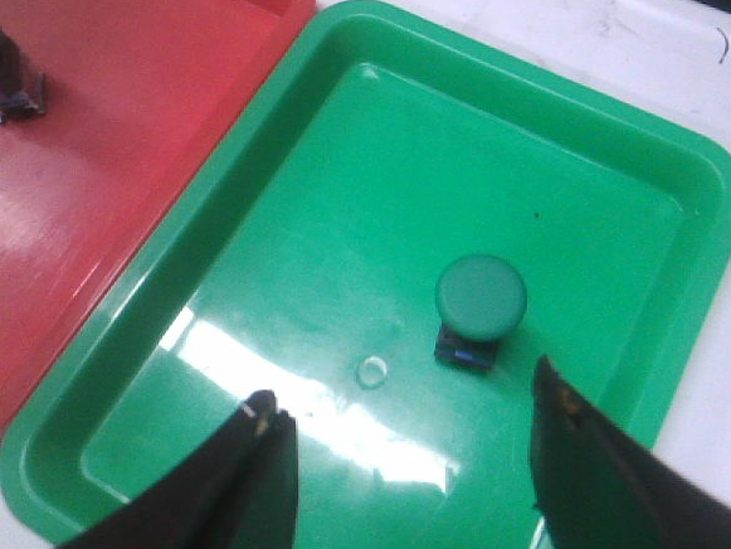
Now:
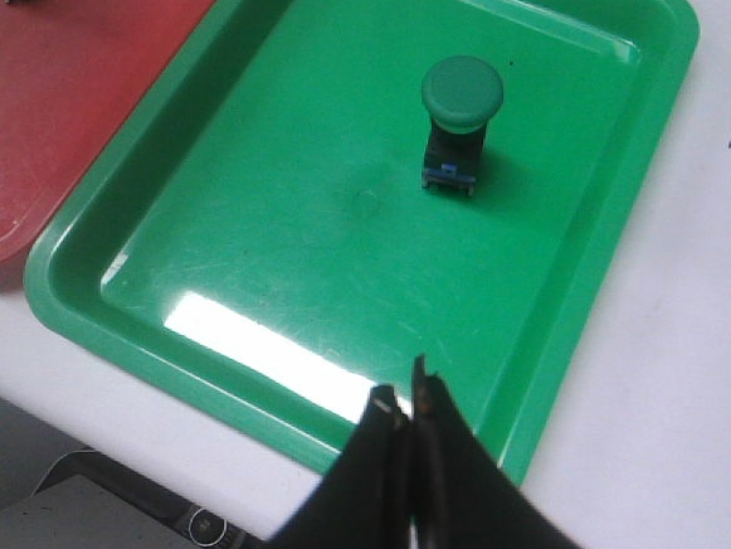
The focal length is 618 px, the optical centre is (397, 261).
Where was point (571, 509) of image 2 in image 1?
out of view
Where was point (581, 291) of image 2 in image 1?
hidden
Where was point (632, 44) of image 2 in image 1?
[674, 201]
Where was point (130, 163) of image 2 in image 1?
[118, 329]
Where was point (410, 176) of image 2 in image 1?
[421, 343]
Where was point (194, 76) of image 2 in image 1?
[193, 227]
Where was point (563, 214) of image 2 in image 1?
[587, 398]
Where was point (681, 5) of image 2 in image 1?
[729, 164]
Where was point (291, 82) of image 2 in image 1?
[298, 225]
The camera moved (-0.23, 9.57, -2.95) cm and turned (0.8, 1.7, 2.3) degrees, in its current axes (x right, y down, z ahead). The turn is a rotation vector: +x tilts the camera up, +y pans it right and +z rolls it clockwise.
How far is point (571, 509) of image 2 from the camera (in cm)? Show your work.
In image 1: out of view, so can't triangulate
Depth: about 29.2 cm
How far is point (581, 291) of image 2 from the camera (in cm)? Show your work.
In image 1: hidden, so can't triangulate
Depth: about 29.8 cm
